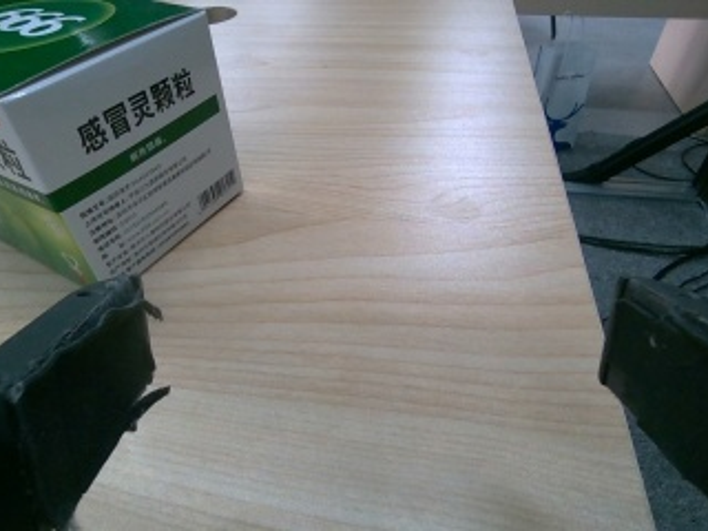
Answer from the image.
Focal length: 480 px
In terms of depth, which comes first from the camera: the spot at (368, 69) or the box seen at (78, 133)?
The box seen at (78, 133).

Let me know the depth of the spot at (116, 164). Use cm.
15.0 cm.

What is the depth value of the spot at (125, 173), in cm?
15.4 cm.

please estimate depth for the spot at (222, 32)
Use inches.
14.7 in.

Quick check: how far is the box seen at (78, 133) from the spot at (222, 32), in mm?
279 mm.

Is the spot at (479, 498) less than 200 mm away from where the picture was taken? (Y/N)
Y.

